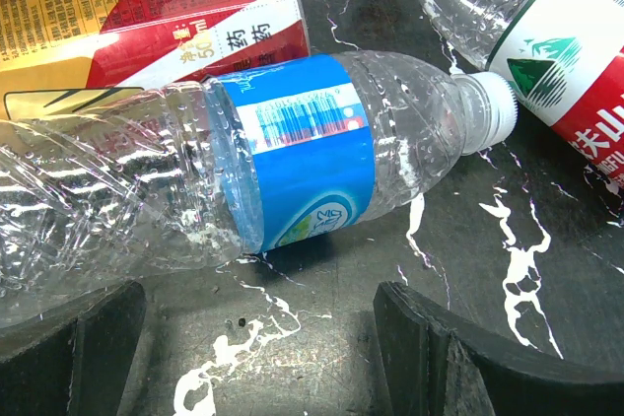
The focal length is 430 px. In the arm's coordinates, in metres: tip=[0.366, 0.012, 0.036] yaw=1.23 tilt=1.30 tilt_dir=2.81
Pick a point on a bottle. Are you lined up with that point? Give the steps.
Bottle: pixel (33, 211)
Spot straight below the gripper: (261, 308)
Offset right in the picture ≈ -0.058 m
Offset up in the picture ≈ 0.009 m
Picture right, in the arm's axes = (cos(yaw), sin(yaw)) = (cos(1.23), sin(1.23)) = (0.334, 0.942)
Picture up, in the arm's axes = (-sin(yaw), cos(yaw)) = (-0.942, 0.334)
Move = offset right * picture right + offset up * picture up = -0.058 * (0.334, 0.942) + 0.009 * (-0.942, 0.334) = (-0.028, -0.052) m
New position = tip + move = (0.366, 0.012) + (-0.028, -0.052) = (0.338, -0.040) m
Length of the move = sqrt((-0.028)^2 + (-0.052)^2) = 0.059 m
Lined up (within 0.02 m)? 0.059 >= 0.02, so no
